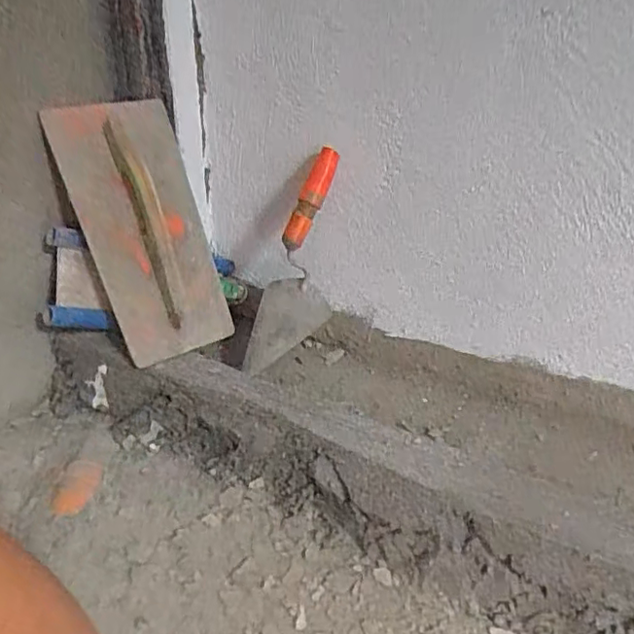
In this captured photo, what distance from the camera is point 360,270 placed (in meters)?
0.85

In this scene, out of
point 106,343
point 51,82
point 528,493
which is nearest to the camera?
point 528,493

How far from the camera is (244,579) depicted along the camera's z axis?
1.909ft

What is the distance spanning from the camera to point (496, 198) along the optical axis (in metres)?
0.72

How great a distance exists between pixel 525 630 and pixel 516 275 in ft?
1.34

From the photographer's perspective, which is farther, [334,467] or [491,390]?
[491,390]

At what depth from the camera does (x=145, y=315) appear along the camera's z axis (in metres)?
0.73

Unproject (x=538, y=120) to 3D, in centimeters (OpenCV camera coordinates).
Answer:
(25.3, -22.5, 67.7)

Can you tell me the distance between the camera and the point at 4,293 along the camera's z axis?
0.70 m

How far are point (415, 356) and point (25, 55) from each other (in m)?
0.61

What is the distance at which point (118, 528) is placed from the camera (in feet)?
2.06

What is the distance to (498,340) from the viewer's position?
79.8cm

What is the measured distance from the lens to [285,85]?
732 millimetres

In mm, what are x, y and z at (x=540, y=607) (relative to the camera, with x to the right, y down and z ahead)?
(201, 262, 533)

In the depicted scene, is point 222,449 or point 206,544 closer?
point 206,544

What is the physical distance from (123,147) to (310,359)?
0.40 metres

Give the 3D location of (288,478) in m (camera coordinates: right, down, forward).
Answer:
(-0.032, 0.181, 0.661)

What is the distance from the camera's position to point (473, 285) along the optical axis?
2.585ft

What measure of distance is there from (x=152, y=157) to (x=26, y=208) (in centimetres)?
16.0

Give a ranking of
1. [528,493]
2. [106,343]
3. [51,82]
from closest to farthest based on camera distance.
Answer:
[528,493], [51,82], [106,343]

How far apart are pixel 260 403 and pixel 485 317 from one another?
32.7cm

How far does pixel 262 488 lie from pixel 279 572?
4.16 inches

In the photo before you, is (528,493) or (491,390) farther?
(491,390)
